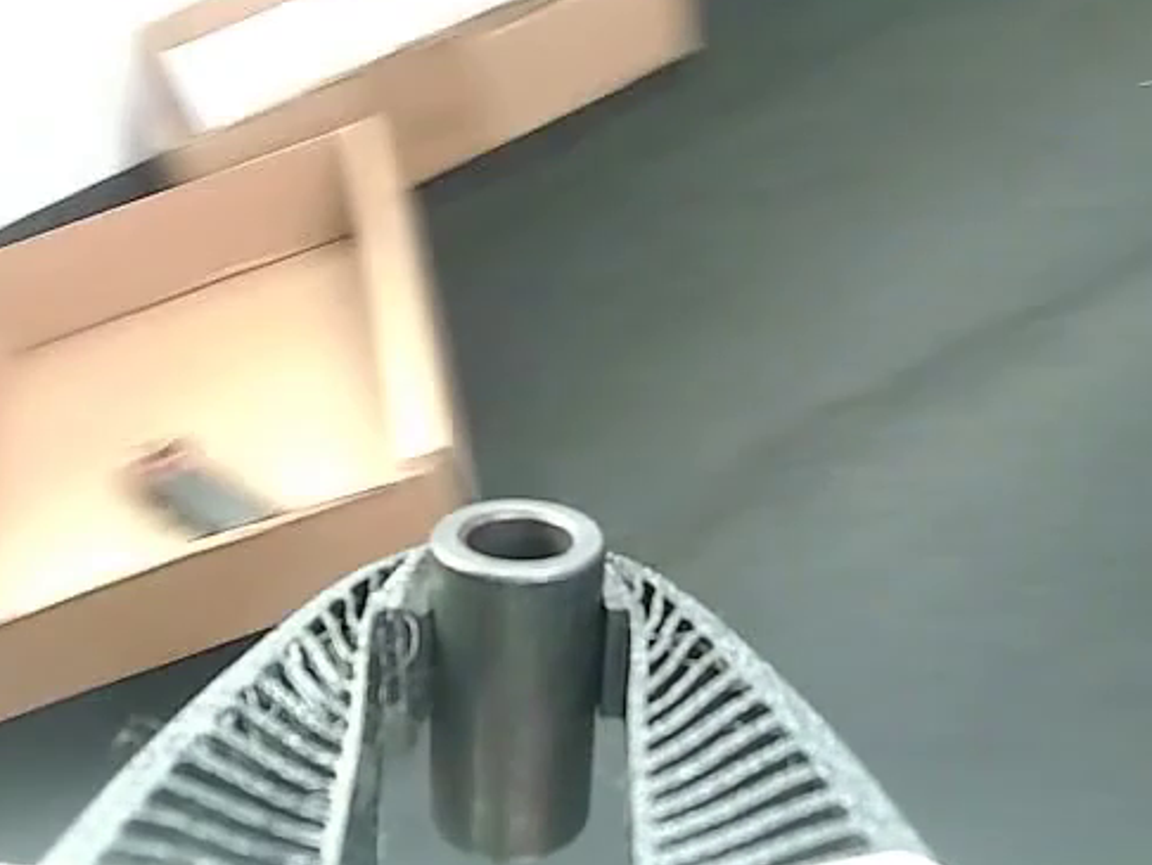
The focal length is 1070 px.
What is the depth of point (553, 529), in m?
0.131
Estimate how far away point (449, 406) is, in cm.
31.4
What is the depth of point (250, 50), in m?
0.413
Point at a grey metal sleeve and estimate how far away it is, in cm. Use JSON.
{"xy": [513, 690], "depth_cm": 12.0}
